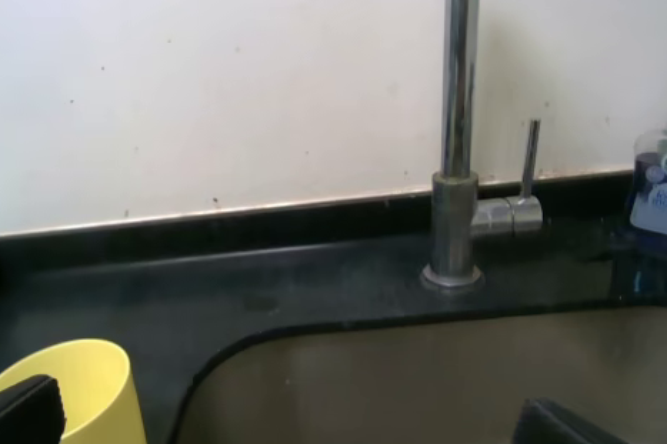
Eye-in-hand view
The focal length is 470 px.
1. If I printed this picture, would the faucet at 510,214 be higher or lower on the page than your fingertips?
higher
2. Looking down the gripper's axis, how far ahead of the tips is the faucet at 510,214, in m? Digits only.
0.274
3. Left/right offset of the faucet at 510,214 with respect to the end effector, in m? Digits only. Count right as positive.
0.162
